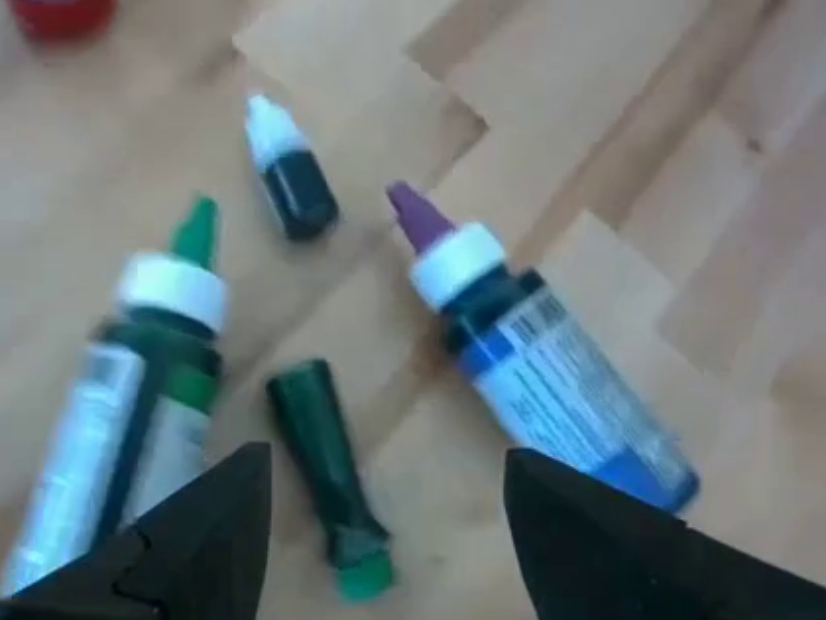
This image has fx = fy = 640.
Question: width of the tiny dark bottle at 307,207 (cm)? Leave out the unit.
Answer: 1.7

Question: depth of the green bottle at 126,449
Give it in cm. Leave out the unit.
Answer: 14.6

